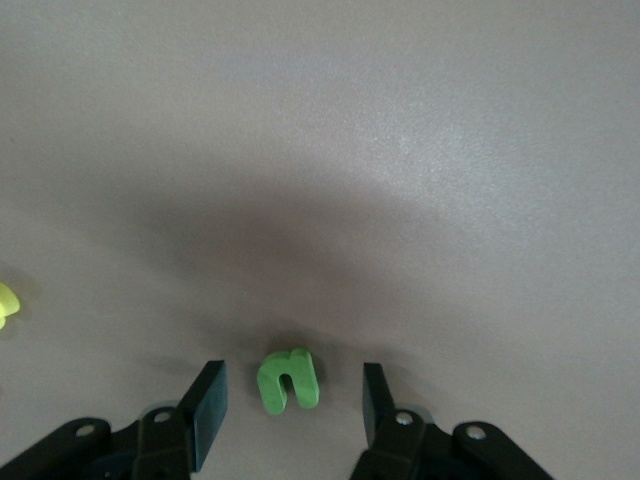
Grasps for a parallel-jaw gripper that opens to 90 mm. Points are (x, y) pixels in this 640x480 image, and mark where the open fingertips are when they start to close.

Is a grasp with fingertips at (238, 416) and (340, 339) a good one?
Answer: Yes

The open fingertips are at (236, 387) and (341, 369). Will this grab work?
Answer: Yes

